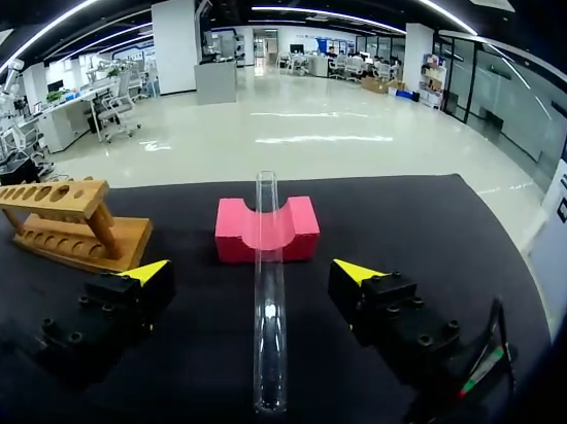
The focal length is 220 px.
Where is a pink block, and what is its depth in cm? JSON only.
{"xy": [237, 222], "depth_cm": 16.8}
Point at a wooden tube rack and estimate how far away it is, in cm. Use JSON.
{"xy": [77, 240], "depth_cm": 16.9}
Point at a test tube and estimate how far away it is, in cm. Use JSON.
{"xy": [269, 359], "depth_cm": 11.0}
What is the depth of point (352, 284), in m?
0.081
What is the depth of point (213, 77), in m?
3.295
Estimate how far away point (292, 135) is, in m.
2.509
